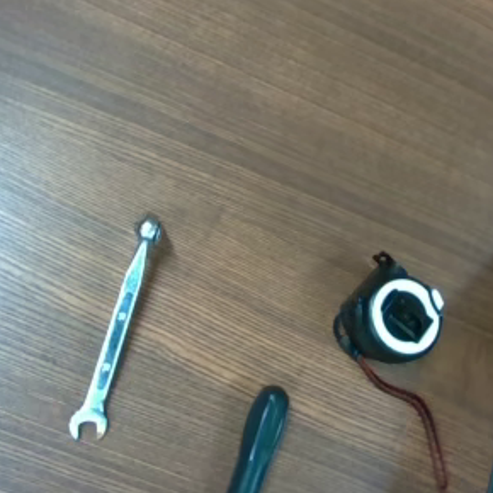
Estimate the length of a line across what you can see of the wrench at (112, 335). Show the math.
True size ≈ 12.1 cm
Edges: (89, 422), (146, 217)
Apparent size = sqrt((146 - 89)^2 + (422 - 217)^2) = 213 px
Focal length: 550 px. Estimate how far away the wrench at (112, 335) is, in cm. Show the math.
Depth = focal length * true size / apparent size = 550 * 12.1 / 213 = 31.2 cm
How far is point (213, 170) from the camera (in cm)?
36.6
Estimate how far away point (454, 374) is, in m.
0.365
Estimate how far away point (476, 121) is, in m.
0.429
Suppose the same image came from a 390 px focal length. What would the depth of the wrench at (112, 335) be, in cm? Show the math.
Depth = focal length * true size / apparent size = 390 * 12.1 / 213 = 22.2 cm
